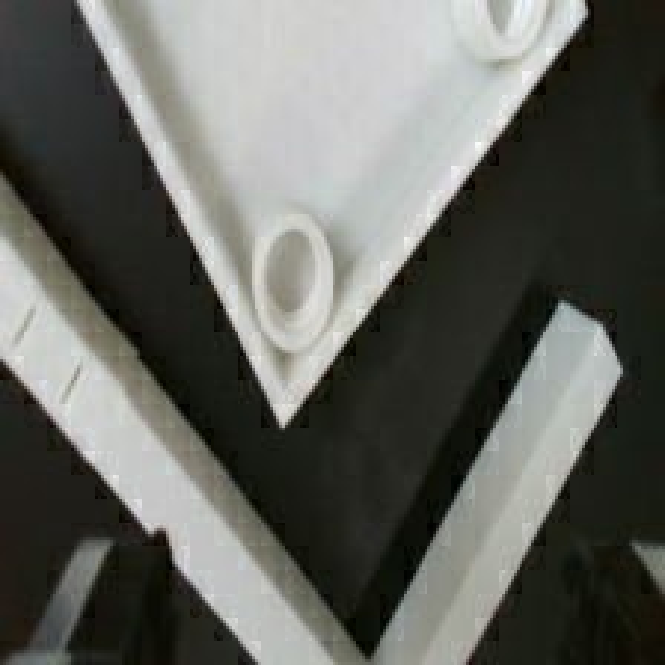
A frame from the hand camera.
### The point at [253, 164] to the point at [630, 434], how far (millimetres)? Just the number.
231

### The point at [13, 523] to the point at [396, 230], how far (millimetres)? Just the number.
183

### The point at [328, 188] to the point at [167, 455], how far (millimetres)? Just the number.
94

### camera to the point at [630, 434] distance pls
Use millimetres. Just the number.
273

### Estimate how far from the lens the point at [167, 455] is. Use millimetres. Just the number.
189

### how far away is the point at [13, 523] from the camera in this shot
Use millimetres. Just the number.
206

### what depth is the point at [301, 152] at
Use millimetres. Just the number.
207

